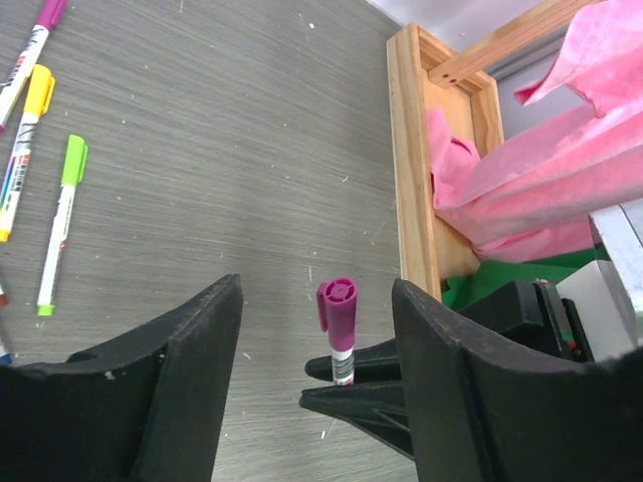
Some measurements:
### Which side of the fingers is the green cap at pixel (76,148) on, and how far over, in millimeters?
194 mm to the left

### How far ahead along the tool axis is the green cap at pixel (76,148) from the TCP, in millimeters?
173 mm

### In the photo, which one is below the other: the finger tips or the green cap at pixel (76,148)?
the finger tips

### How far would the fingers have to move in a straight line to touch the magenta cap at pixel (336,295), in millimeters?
14 mm

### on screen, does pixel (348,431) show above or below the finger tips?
below

